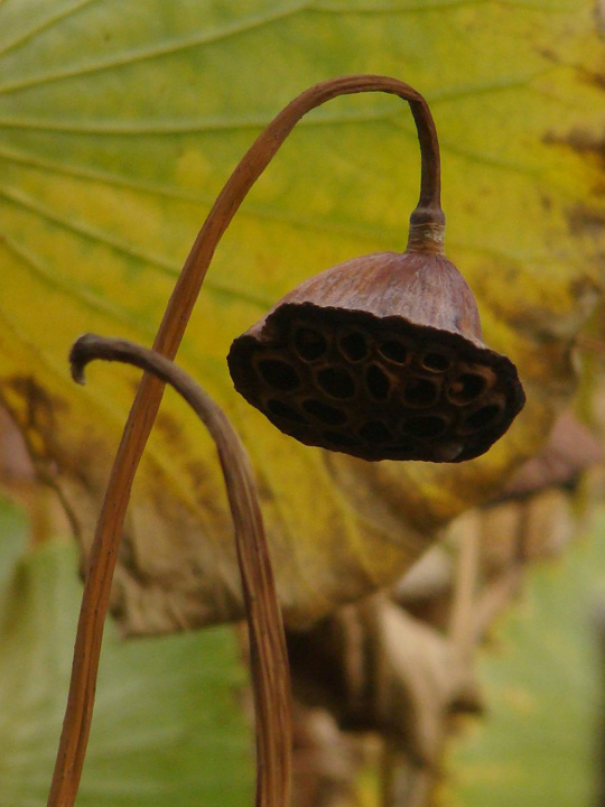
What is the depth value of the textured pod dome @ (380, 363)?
About 19.9 inches
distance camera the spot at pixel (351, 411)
About 20.7 inches
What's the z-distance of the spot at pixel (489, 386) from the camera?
About 19.7 inches
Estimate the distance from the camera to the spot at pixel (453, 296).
About 20.0 inches
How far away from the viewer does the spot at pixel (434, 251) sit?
About 21.1 inches
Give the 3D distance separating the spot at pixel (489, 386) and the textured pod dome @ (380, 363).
About 1.4 inches
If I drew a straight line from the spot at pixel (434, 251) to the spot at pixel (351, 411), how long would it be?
About 2.4 inches
